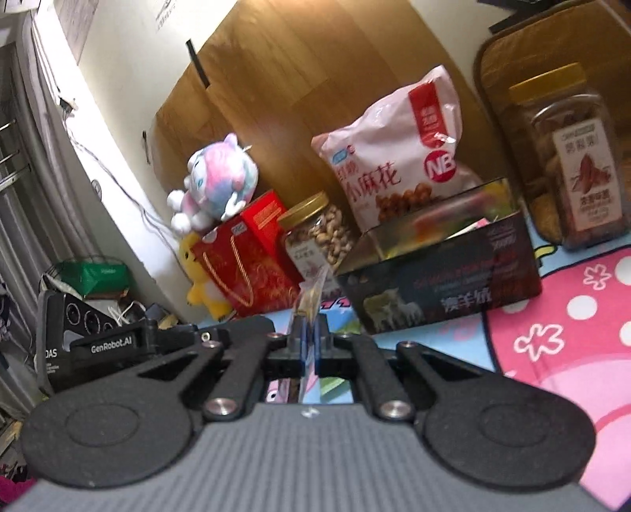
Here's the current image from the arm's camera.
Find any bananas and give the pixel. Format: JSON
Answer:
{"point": null}
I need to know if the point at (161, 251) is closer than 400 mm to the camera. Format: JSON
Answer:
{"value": false}
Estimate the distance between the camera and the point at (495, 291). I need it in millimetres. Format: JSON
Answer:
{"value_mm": 225}
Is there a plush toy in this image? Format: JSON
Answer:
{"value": true}
